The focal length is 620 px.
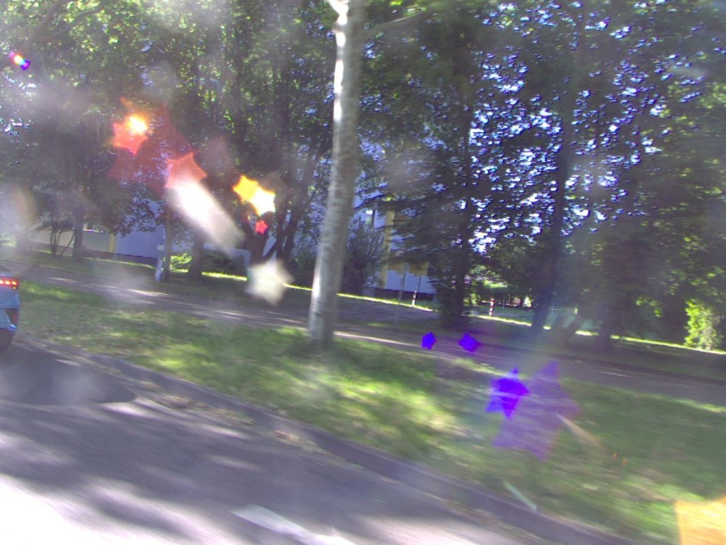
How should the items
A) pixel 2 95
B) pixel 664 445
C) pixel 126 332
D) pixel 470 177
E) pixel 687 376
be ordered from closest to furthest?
pixel 664 445, pixel 126 332, pixel 687 376, pixel 470 177, pixel 2 95

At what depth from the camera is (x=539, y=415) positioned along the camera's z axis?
7.84m

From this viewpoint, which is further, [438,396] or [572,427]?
[438,396]

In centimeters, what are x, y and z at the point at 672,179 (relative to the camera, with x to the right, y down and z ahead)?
(686, -198, 1407)

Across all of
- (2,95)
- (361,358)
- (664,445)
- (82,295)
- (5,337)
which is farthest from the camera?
(2,95)

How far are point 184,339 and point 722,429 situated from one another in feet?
27.2

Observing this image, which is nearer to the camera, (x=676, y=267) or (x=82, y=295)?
(x=676, y=267)

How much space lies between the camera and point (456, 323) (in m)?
19.0

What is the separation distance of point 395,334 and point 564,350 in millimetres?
4635

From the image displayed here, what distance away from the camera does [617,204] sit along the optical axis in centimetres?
1675

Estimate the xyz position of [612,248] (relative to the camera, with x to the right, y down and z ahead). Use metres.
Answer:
(6.21, -0.57, 15.72)

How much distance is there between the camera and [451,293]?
18.7 m

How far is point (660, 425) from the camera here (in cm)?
803

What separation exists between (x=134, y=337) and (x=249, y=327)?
10.8 feet

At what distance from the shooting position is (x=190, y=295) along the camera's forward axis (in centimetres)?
2011

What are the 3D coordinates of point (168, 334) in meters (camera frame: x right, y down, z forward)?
(-3.58, 1.10, 11.23)

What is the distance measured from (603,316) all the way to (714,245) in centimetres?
450

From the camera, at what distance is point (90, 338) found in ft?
33.4

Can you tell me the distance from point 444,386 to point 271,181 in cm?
1533

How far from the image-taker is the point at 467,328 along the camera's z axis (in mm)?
19189

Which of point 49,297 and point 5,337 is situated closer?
point 5,337

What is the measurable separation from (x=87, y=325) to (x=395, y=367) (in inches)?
238

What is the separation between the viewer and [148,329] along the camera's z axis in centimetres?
1199
